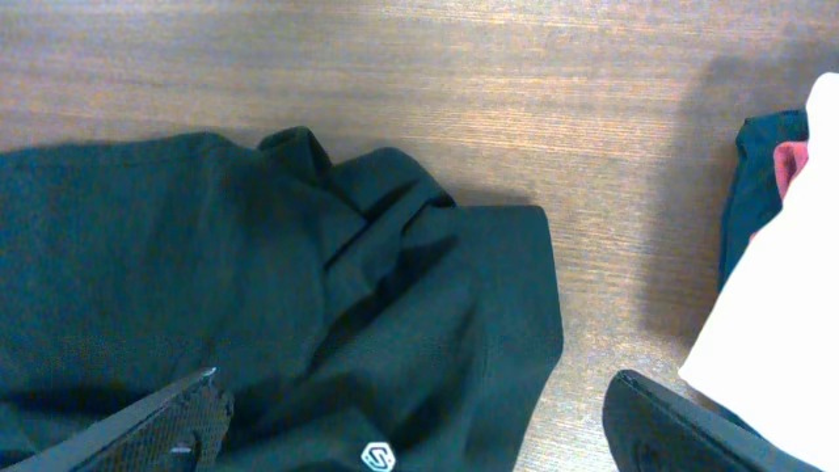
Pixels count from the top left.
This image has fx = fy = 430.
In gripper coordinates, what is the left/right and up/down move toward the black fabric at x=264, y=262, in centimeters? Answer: Left 11.2 cm; down 7.6 cm.
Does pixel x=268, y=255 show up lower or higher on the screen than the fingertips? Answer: Higher.
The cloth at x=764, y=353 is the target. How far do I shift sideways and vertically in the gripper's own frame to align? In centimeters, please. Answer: Right 17.5 cm; down 7.1 cm.
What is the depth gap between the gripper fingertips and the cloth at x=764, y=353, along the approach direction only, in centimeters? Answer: 9.8 cm.
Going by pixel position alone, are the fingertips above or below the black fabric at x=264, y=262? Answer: Below.
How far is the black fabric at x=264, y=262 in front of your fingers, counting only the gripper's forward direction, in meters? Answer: 0.200 m.
